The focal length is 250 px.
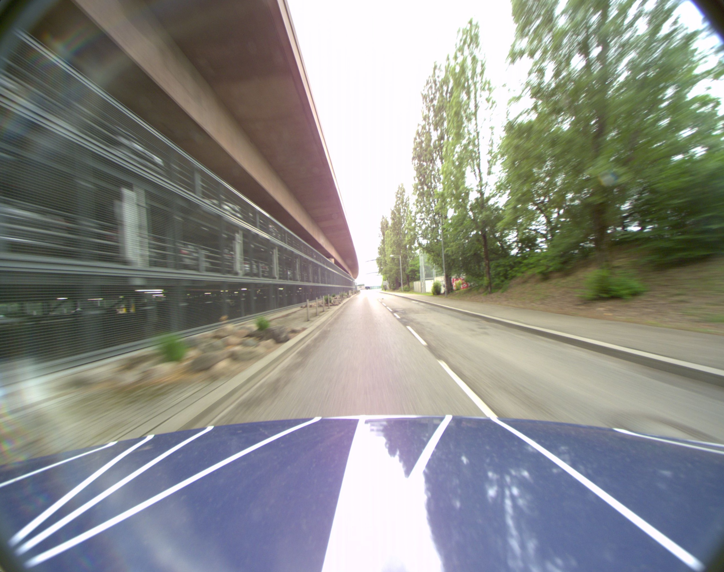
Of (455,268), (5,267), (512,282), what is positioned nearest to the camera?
(5,267)

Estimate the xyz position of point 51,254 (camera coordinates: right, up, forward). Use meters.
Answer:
(-5.56, 0.62, 4.54)

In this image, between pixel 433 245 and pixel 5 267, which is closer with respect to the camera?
pixel 5 267

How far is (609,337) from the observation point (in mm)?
6574

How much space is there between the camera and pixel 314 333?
28.1ft

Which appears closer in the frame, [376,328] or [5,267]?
[5,267]

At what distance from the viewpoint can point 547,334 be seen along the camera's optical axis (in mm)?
7227

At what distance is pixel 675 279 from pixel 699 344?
596 centimetres

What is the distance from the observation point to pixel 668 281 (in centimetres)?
975

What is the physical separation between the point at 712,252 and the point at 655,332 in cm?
644

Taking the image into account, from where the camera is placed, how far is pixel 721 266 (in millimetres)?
8922

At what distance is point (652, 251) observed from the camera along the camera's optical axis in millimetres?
11783

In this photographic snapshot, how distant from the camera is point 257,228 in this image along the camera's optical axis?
13540 mm

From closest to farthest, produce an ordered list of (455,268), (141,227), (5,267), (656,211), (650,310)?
(5,267) → (141,227) → (650,310) → (656,211) → (455,268)

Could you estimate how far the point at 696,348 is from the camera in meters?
5.34

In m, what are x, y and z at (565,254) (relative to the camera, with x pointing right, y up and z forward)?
(12.80, 2.16, 16.09)

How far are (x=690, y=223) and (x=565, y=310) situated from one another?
5613mm

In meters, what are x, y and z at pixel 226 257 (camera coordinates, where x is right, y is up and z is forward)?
(-5.53, 1.26, 10.24)

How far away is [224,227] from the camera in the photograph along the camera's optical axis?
10.9 metres

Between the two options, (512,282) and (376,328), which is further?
(512,282)

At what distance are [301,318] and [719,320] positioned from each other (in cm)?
1427

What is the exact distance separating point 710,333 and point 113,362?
1454cm

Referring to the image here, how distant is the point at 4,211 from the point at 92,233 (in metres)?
1.08
